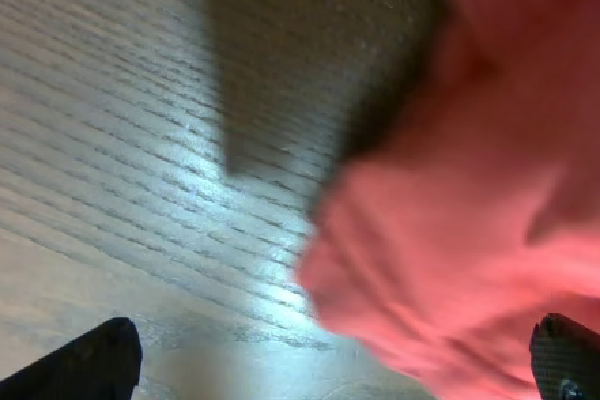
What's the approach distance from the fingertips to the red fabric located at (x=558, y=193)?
I'd say 3.6 centimeters.
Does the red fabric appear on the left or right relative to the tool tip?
I'm going with right.
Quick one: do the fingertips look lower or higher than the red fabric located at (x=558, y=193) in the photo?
The fingertips are lower in the photo.
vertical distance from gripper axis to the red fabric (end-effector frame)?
1.7 centimeters up.
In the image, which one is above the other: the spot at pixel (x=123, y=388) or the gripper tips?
In the image, the gripper tips are above the spot at pixel (x=123, y=388).
